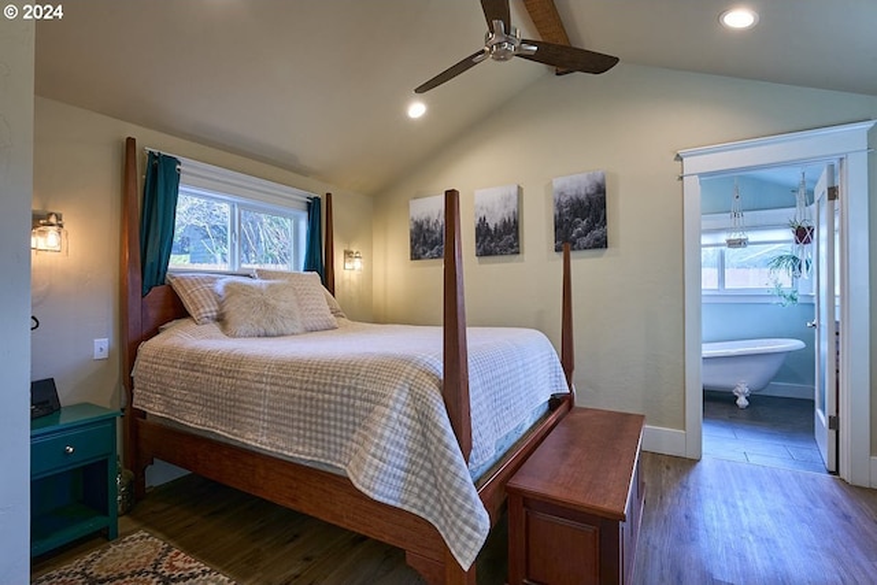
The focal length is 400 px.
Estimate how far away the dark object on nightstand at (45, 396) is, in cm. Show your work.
Opposite edges: (45, 378), (44, 416)
True size ≈ 19.2 cm
Size in pixels = √((45 − 44)² + (416 − 378)²) = 38 px
Distance from the camera = focal length × true size / size in pixels = 400 × 19.2 / 38 = 202.1 cm
